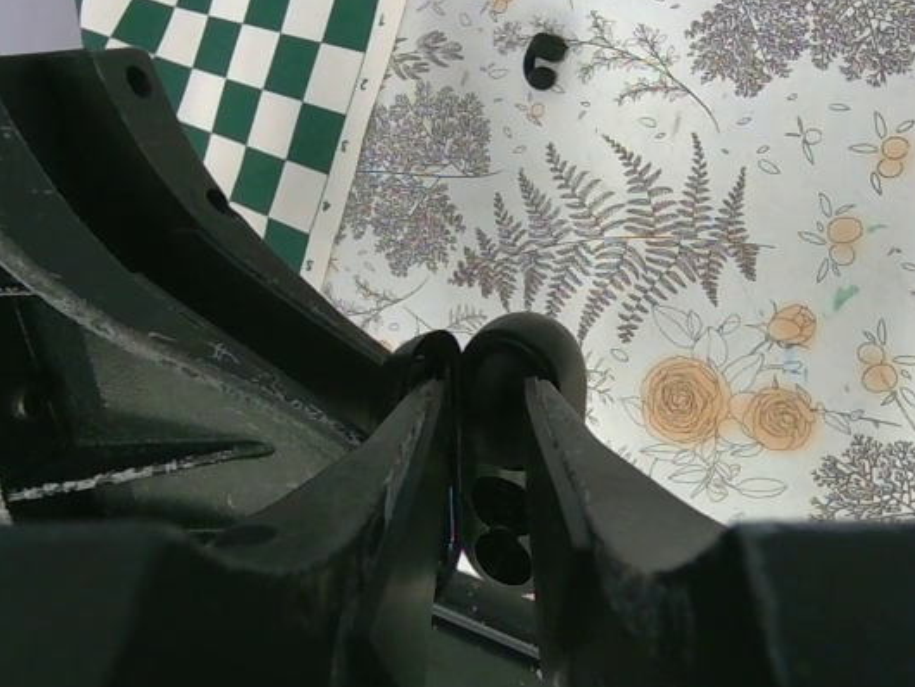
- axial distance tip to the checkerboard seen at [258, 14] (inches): 14.5
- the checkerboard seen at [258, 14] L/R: left
